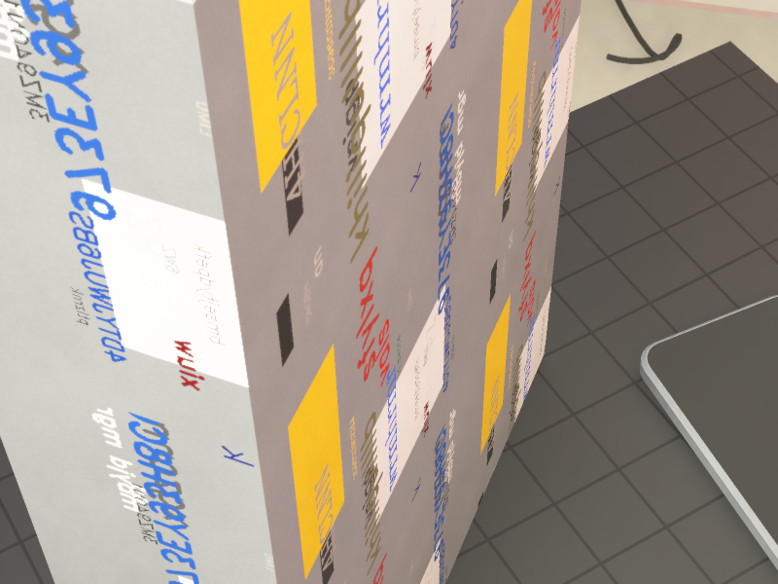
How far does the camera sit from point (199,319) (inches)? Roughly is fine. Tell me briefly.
Roughly 10 inches from the viewpoint.
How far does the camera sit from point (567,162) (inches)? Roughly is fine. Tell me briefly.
Roughly 25 inches from the viewpoint.
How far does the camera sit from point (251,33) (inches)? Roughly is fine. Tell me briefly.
Roughly 9 inches from the viewpoint.
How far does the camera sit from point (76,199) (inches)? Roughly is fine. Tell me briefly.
Roughly 9 inches from the viewpoint.
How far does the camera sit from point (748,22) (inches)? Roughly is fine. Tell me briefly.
Roughly 69 inches from the viewpoint.
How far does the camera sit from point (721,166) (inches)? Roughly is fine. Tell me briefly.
Roughly 25 inches from the viewpoint.
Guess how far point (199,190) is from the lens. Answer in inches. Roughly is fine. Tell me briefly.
Looks like 9 inches.
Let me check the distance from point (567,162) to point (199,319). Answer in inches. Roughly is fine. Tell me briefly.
16 inches or so.
